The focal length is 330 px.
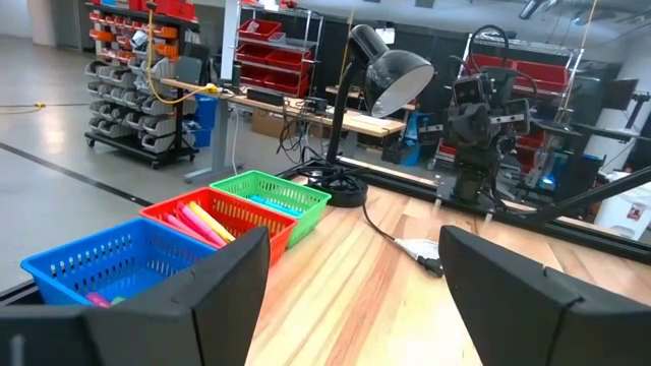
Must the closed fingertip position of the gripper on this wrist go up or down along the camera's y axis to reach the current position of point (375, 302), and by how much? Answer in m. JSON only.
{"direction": "down", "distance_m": 0.117}

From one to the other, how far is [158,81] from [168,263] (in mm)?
2727

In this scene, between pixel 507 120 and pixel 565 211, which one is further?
pixel 565 211

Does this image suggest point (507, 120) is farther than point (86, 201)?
No

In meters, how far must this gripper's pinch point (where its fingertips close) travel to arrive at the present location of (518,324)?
0.05

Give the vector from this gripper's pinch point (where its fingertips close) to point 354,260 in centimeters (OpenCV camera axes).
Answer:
(2.6, 8.5, 35.0)

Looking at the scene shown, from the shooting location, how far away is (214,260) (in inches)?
3.07

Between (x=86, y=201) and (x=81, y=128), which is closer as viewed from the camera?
(x=86, y=201)

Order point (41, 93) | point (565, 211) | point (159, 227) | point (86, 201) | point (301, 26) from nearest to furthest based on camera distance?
point (159, 227), point (565, 211), point (86, 201), point (41, 93), point (301, 26)

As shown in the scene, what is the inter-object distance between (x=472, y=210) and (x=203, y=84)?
2415mm

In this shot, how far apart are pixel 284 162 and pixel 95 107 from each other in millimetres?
1844

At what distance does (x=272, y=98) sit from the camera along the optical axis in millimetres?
2243

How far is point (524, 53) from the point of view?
13.503 ft

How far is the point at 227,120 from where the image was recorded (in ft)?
9.43

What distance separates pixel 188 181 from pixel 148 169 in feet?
1.38

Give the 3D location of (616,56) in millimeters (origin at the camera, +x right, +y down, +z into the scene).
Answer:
(3387, -1522, 3826)

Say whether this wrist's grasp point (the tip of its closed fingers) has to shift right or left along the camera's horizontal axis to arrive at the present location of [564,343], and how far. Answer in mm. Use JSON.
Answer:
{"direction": "right", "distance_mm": 32}

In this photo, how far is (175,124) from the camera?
297.4 centimetres

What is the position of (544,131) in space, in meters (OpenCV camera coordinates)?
(2.377, -0.598, 3.586)

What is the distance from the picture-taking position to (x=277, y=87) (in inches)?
204.17

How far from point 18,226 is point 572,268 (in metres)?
2.42

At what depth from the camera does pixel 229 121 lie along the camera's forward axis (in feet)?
9.73

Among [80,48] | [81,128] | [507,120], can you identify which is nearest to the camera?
[507,120]

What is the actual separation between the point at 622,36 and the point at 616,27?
0.11 m

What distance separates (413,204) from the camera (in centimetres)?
71.1

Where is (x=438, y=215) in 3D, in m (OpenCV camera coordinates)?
(0.228, 0.060, 0.679)

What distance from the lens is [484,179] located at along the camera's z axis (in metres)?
0.71
